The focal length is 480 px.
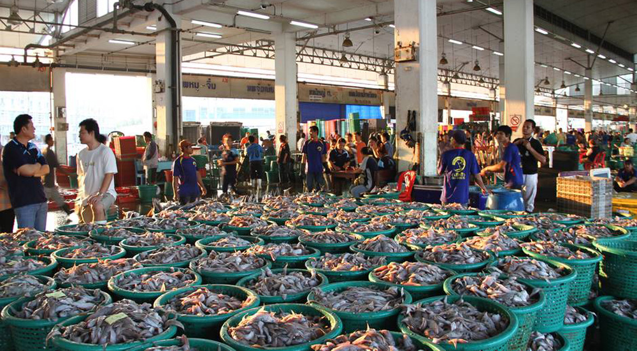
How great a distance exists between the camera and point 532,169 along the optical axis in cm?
755

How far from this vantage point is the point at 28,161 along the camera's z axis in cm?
560

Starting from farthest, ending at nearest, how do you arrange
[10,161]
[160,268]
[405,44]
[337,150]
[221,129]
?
[221,129]
[337,150]
[405,44]
[10,161]
[160,268]

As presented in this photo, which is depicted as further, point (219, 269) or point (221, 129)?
point (221, 129)

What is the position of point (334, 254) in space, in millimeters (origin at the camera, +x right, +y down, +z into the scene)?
(137, 689, 4199)

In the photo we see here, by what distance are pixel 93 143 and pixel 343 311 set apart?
425 centimetres

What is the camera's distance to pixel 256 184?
16125mm

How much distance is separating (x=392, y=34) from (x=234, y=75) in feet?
31.2

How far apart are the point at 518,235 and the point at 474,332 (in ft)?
7.61

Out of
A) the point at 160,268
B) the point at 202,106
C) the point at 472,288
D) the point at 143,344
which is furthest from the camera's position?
the point at 202,106

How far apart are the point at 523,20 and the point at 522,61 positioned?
3.81 ft

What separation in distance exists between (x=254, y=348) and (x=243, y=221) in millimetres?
2960

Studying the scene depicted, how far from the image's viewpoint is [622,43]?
94.4 feet

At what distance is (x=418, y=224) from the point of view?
524 cm

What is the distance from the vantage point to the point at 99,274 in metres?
3.38

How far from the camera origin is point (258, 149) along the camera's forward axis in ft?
50.2

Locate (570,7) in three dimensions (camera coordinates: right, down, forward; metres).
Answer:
(10.43, -6.92, 19.86)

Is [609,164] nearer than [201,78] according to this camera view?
Yes

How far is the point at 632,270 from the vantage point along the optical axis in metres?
3.60

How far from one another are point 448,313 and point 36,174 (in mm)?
4940

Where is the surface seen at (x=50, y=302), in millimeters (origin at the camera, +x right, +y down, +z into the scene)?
(-1511, 717, 2705)

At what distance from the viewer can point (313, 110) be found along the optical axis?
2862 centimetres

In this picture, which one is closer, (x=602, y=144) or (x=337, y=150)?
(x=337, y=150)
